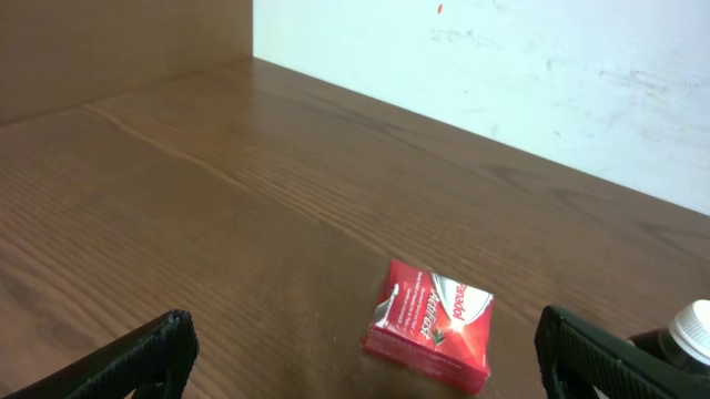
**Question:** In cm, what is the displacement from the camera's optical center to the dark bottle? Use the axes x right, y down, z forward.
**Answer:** (17.3, 7.7, 19.2)

